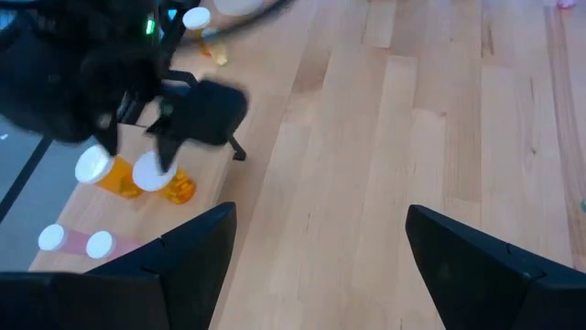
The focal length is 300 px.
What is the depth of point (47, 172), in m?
1.483
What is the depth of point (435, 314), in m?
0.326
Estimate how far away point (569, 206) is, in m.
0.356
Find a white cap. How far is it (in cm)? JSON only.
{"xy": [94, 164], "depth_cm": 32.3}
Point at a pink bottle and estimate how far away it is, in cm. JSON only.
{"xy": [59, 238], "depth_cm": 30.0}
